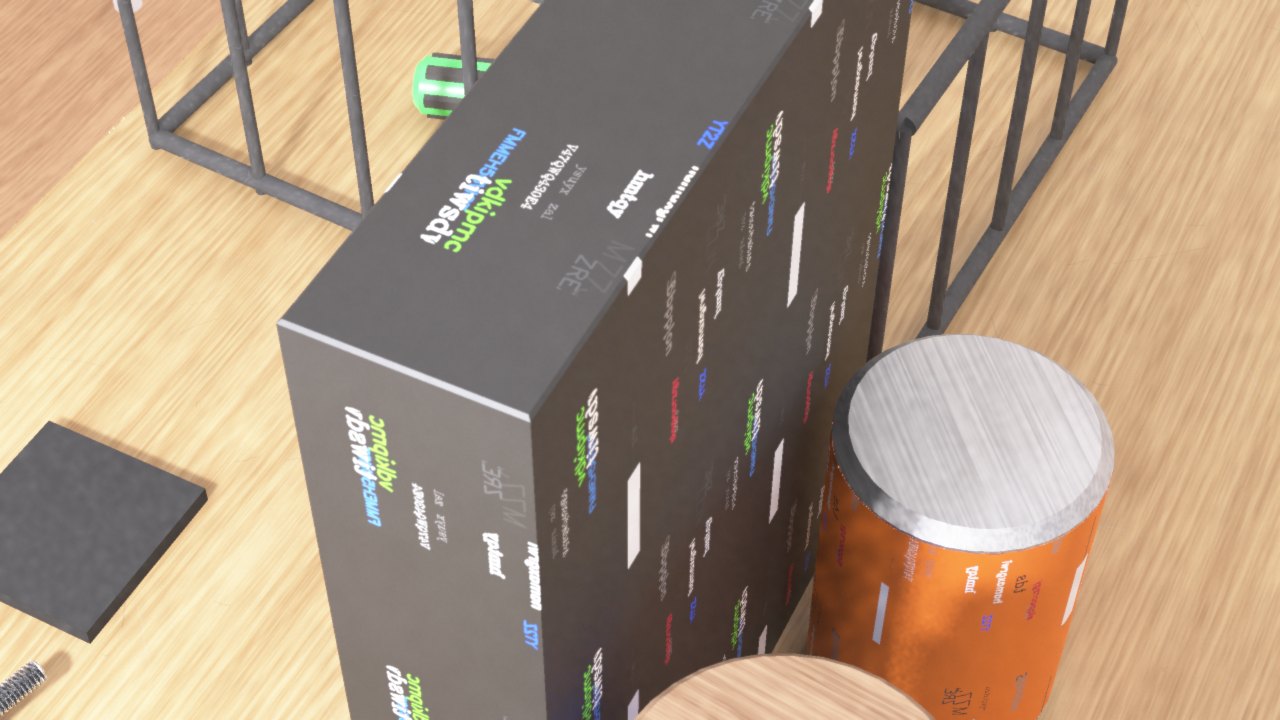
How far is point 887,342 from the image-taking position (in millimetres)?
710

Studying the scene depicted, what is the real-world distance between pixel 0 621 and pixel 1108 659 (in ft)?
1.105

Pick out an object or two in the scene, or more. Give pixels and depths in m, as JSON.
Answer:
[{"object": "tile", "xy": [84, 528], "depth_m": 0.648}]

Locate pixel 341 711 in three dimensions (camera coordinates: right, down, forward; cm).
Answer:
(-8.8, 10.4, 61.1)

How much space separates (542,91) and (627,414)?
0.066 metres

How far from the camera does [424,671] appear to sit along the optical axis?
436mm

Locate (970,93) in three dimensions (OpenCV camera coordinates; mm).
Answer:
(100, -80, 623)

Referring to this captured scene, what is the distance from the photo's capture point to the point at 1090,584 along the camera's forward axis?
0.643m

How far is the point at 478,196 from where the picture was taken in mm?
390

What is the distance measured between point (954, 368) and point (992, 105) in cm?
26.0

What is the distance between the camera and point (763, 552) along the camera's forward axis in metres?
0.565

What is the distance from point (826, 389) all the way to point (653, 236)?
193 millimetres

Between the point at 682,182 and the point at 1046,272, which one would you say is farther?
the point at 1046,272

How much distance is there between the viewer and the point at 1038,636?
559 millimetres

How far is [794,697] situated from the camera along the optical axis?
444mm

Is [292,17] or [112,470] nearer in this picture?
[112,470]

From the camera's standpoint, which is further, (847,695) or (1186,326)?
(1186,326)

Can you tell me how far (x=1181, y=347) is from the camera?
70.9cm
